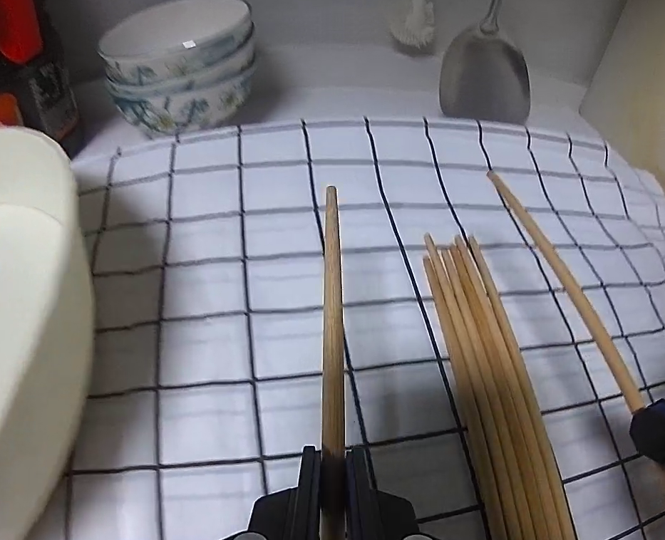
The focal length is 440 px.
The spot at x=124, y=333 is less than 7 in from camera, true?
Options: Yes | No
No
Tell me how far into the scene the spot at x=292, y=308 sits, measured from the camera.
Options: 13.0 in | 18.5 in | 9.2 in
9.2 in
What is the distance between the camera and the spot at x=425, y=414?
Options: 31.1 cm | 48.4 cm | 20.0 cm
20.0 cm
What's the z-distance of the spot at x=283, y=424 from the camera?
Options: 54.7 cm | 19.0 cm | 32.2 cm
19.0 cm
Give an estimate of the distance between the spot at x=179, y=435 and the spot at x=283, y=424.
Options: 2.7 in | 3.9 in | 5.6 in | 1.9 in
1.9 in
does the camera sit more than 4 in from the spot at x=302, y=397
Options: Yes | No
Yes
